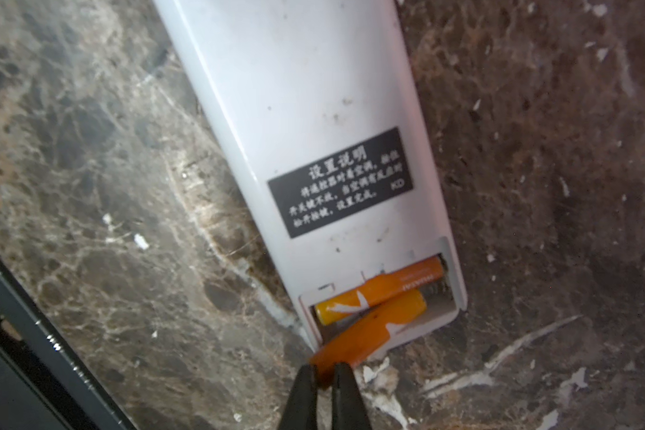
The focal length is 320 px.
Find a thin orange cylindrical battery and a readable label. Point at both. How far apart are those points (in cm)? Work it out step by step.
Thin orange cylindrical battery: pixel (384, 287), depth ~ 9.5 cm
Readable label: pixel (359, 176), depth ~ 8.4 cm
Offset in the image plane ~ 3.1 cm
Depth offset = 9.5 - 8.4 = 1.1 cm
Total distance = sqrt(offset in the image plane**2 + depth offset**2) = sqrt(3.1**2 + 1.1**2) = 3.3 cm
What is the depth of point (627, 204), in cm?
11.7
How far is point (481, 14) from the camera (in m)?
0.093
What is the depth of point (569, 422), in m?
0.149
